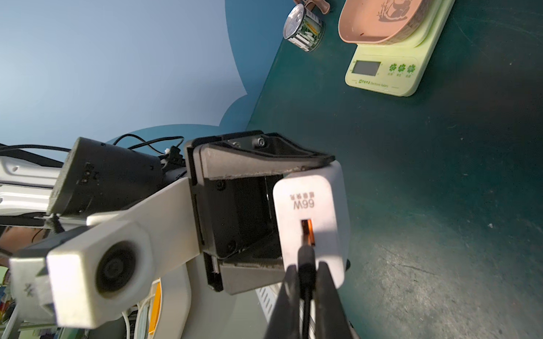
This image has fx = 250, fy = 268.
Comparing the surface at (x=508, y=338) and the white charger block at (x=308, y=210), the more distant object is the surface at (x=508, y=338).
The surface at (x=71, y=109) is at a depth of 26.4 inches.
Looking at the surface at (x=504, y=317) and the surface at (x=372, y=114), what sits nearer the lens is the surface at (x=504, y=317).
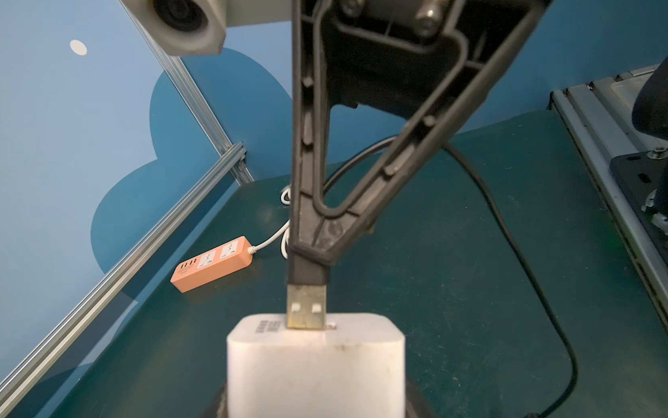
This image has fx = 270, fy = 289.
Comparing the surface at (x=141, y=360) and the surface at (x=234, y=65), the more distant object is the surface at (x=234, y=65).
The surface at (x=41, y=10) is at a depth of 17.1 inches.
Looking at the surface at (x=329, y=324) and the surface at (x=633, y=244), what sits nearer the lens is the surface at (x=329, y=324).
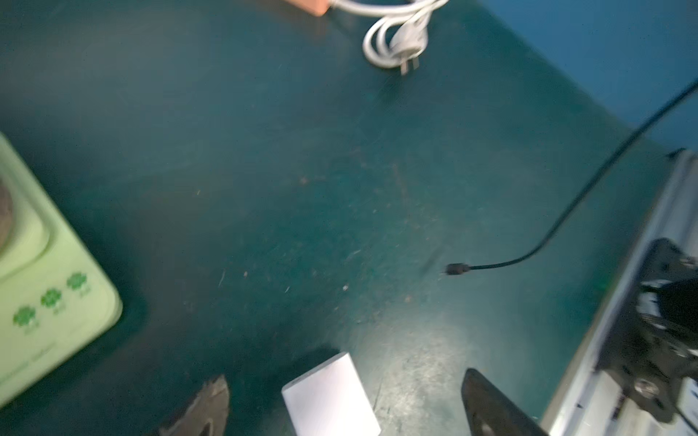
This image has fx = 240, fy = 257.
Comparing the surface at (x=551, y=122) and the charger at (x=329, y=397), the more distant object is the surface at (x=551, y=122).
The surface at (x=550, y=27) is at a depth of 15.1 inches.
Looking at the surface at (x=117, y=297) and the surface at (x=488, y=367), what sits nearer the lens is the surface at (x=117, y=297).
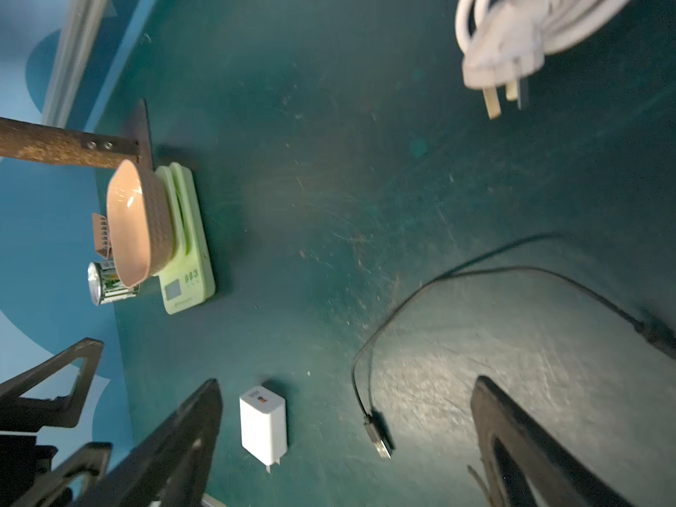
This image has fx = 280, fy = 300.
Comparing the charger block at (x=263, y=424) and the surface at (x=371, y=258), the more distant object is the charger block at (x=263, y=424).
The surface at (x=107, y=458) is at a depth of 8.4 inches.
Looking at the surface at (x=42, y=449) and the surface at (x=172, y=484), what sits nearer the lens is the surface at (x=172, y=484).
